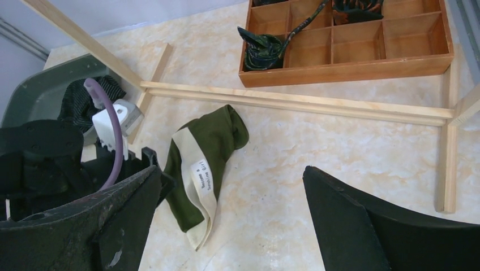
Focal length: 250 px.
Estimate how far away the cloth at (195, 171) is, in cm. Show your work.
Actual size ~ 22.8 cm
Edges: (176, 219), (223, 107)
Size in the image = sqrt((223 - 176)**2 + (219 - 107)**2) = 121 px
Distance = focal length * actual size / size in the image = 250 * 22.8 / 121 = 47.1 cm
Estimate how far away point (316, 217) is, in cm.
12.9
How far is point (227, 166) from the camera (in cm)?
47.2
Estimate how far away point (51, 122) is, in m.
0.259
